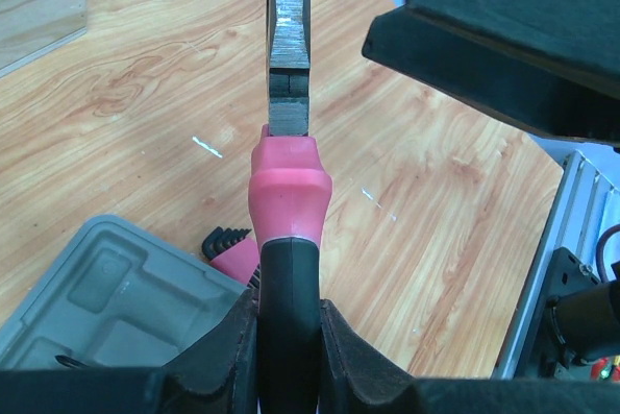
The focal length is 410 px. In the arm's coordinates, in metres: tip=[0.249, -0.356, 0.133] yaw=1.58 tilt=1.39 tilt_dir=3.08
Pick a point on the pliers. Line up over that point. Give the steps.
Pliers: at (290, 183)
Going straight down, the gripper lands at: (214, 370)
Error right in the picture ~ -0.024 m (measured in the arm's xy plane; from this camera angle, the point appears right of the landing spot)
Error up in the picture ~ 0.008 m
Picture right, in the arm's axes = (cos(yaw), sin(yaw)) = (cos(1.58), sin(1.58)) = (-0.009, 1.000)
Picture up, in the arm's axes = (-sin(yaw), cos(yaw)) = (-1.000, -0.009)
Move = error right * picture right + error up * picture up = -0.024 * (-0.009, 1.000) + 0.008 * (-1.000, -0.009) = (-0.008, -0.024) m
Goal = tip + move = (0.249, -0.356) + (-0.008, -0.024) = (0.241, -0.380) m
Length of the move = sqrt((-0.008)**2 + (-0.024)**2) = 0.025 m
Lined up to begin with (within 0.02 m)? 0.025 >= 0.02, so no
